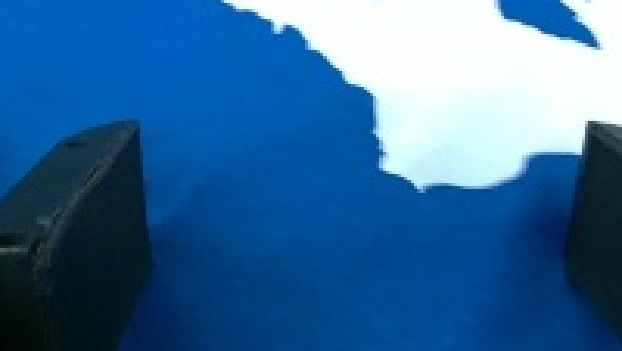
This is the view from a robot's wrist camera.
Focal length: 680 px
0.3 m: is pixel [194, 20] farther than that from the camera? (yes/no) no
